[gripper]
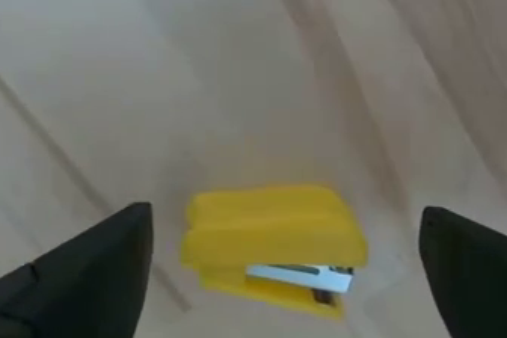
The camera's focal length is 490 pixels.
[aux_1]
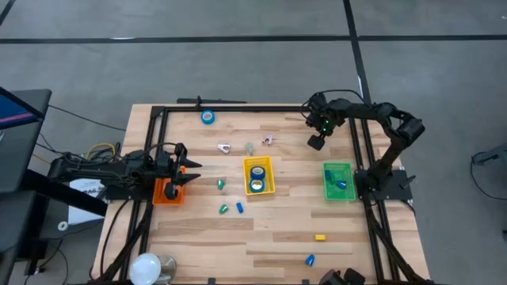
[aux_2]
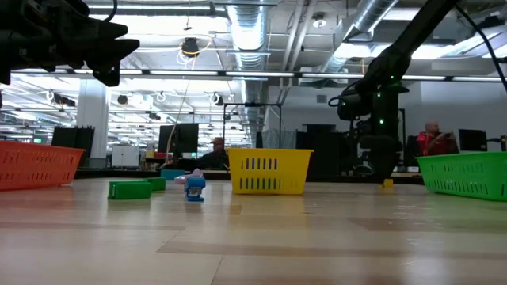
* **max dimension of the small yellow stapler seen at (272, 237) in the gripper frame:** 4 centimetres
